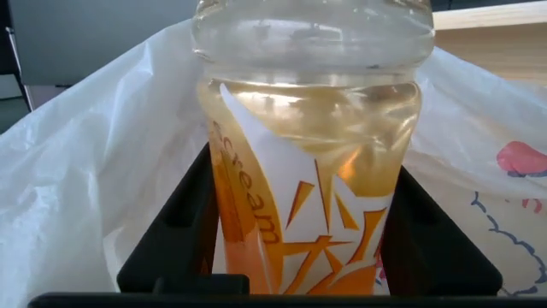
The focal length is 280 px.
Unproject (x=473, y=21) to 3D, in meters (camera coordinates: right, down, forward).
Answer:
(0.152, -0.100, 0.208)

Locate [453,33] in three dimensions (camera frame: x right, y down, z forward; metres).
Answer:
(0.149, -0.099, 0.226)

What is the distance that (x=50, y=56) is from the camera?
1.652 feet

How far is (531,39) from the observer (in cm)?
21.2

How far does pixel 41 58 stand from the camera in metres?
0.51

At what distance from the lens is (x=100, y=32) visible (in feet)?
1.55

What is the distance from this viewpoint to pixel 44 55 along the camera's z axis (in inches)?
19.90

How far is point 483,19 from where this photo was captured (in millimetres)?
204

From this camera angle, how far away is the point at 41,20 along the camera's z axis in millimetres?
486

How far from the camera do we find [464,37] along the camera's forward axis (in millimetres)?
228

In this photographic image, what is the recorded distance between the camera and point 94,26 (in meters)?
0.47
